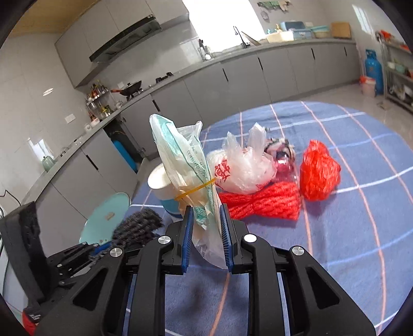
Prompt: Camera distance of the surface at x=223, y=199?
Response: approx. 19.9cm

Prompt: Estimate depth: the surface at x=326, y=251.
Response: approx. 11.4cm

Prompt: Distance of the surface at x=138, y=204 from the lens?
Response: approx. 30.1cm

Prompt: Now determine: the surface at x=90, y=167 or the surface at x=165, y=95, which is farther from the camera?
Response: the surface at x=165, y=95

Prompt: How far away does the surface at x=99, y=53 sit from the point where this was shot?
Response: approx. 118.1cm

Prompt: What's the straight distance from the surface at x=326, y=251 over to the surface at x=223, y=199?
Response: approx. 14.2cm

Prompt: Tell me how far it is between the surface at x=90, y=167 and the surface at x=248, y=255.
Response: approx. 125.7cm

